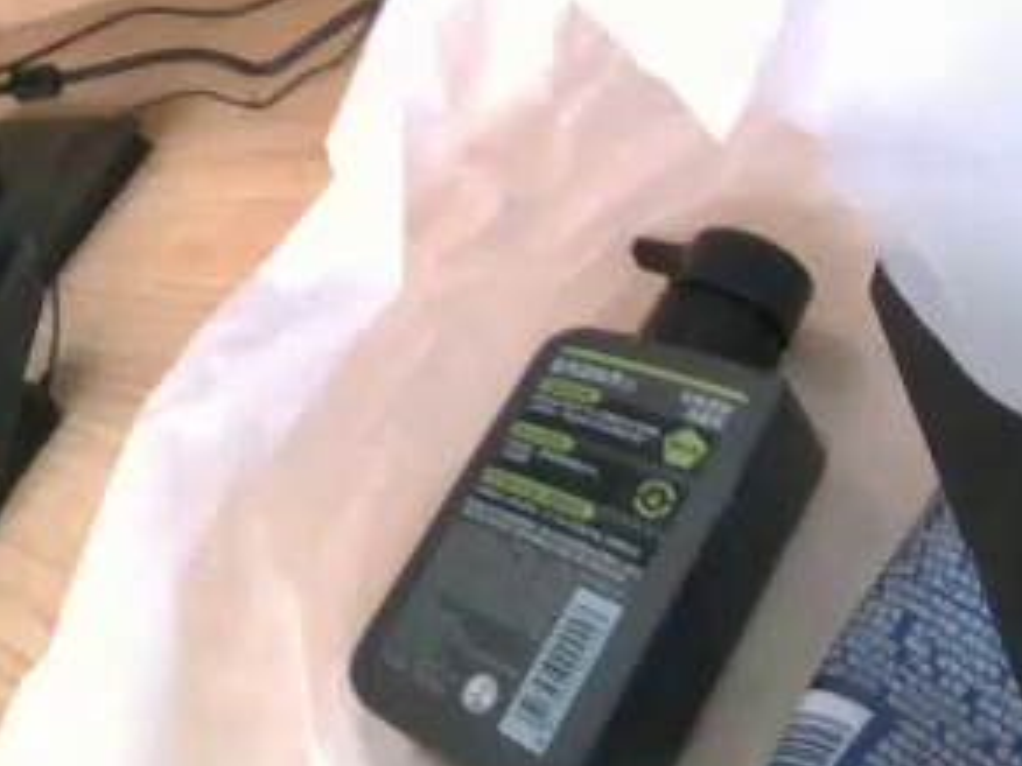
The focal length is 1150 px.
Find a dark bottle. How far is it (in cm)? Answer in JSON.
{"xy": [614, 543], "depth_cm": 24.1}
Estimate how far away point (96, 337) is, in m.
0.526
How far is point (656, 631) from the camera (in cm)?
22.6
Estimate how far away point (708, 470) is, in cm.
23.8
